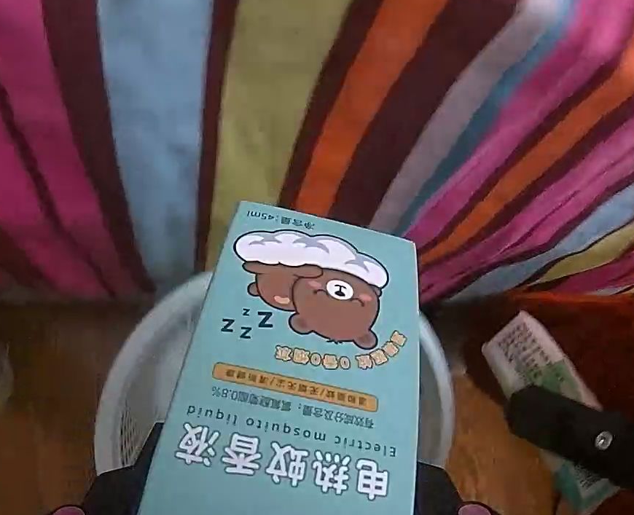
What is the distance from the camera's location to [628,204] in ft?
0.782

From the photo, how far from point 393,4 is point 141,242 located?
169 millimetres

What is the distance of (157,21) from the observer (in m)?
0.108

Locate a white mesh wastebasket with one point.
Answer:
(431, 377)

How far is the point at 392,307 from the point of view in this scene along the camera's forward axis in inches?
3.74

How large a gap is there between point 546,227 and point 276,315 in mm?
236

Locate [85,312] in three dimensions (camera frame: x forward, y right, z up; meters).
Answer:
(0.466, -0.266, -0.057)

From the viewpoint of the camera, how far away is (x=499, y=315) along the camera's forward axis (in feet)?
1.368

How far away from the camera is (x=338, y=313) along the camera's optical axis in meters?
0.091

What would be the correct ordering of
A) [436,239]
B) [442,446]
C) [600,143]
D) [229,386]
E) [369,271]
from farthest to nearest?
[442,446] > [436,239] > [600,143] > [369,271] > [229,386]

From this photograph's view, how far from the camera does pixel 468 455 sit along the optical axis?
1.882ft

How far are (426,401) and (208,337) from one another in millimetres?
275

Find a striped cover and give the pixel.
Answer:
(198, 35)

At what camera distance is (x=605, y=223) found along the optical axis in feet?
0.855

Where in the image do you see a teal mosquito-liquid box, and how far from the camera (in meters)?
[286, 406], 0.075 meters

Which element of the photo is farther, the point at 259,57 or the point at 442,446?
the point at 442,446

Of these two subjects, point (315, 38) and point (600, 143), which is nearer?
point (315, 38)

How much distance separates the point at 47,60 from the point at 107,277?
179 millimetres

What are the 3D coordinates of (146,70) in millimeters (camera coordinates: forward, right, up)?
(123, -50, 60)

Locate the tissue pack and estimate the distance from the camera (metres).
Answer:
[541, 363], 0.138 metres

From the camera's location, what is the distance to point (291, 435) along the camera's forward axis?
7.2 cm
